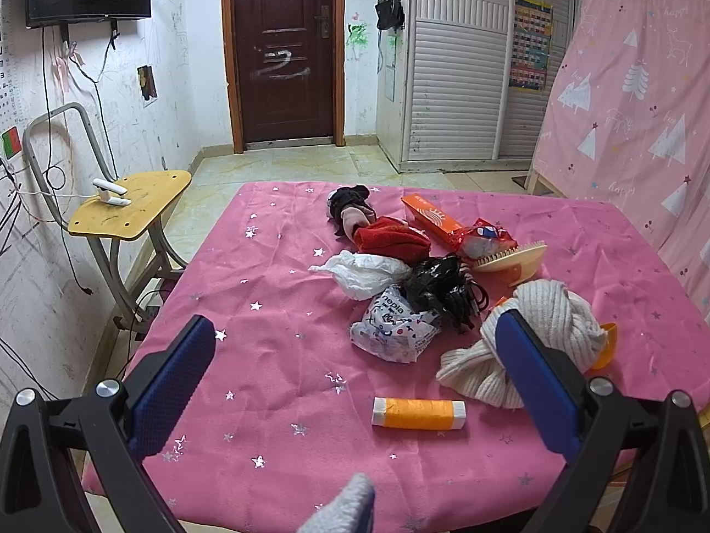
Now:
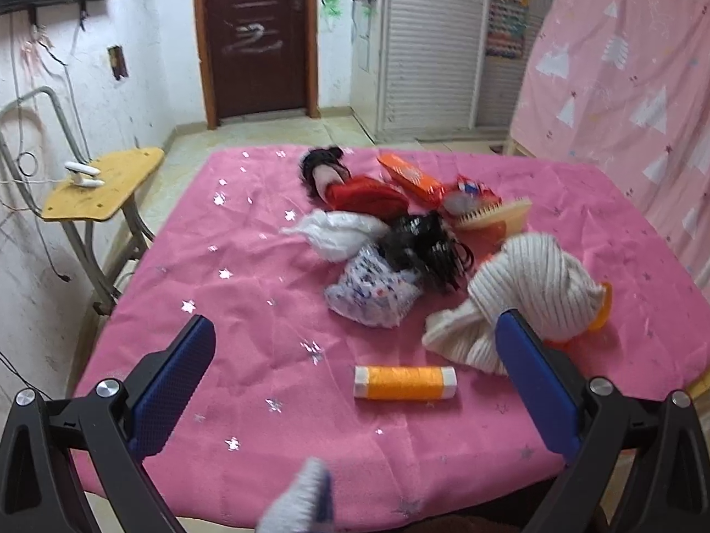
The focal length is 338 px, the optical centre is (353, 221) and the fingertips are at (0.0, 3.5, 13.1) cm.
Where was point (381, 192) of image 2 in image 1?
[405, 236]
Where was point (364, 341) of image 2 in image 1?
[383, 375]
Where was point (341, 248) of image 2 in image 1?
[366, 288]
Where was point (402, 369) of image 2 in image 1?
[417, 401]
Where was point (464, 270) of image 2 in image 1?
[479, 310]
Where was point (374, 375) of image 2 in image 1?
[391, 406]
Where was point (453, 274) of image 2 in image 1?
[468, 315]
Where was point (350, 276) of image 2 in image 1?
[373, 315]
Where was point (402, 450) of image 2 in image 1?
[413, 473]
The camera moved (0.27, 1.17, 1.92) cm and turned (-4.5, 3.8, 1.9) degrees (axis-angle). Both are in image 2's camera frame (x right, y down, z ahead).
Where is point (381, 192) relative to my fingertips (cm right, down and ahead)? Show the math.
Match in image 1: (405, 236)
Lens distortion: small
Without the rotation = (405, 236) rotated by (4.5, -3.8, -1.9) degrees = (382, 208)
Shift in y = 208 - 192 = 16 px
Pixels from centre = 208 - 221 = -13 px
Depth = (focal length * move down - pixels from centre * move ahead) / shift = (338 * 1.17 - (-13) * 1.92) / 16 = (395.46 - (-24.96)) / 16 = 420.42 / 16 = 26.3 cm
Right of the camera = (x - centre x) * depth / focal length = (381 - 353) * 26.3 / 338 = 2.2 cm
Down from the camera = (y - centre y) * depth / focal length = (192 - 221) * 26.3 / 338 = -2.3 cm
From the fingertips = (right, down, depth) - fingertips = (2.2, -2.3, 26.3) - (0.0, 3.5, 13.1) = (2.2, -5.8, 13.2) cm
Between the fingers? no
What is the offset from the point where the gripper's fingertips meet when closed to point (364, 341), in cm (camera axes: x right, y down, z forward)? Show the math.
Match in image 1: (383, 375)
Lens distortion: small
Without the rotation = (383, 375) rotated by (4.5, -3.8, -1.9) degrees = (364, 343)
Shift in y = 343 - 341 = 2 px, too small to triangulate
Depth by eye ≈ 20.5 cm
Right of the camera ≈ 0.7 cm
Down from the camera ≈ 7.6 cm
From the fingertips = (right, down, depth) - fingertips = (0.7, 7.6, 20.5) - (0.0, 3.5, 13.1) = (0.7, 4.1, 7.4) cm
Between the fingers? no
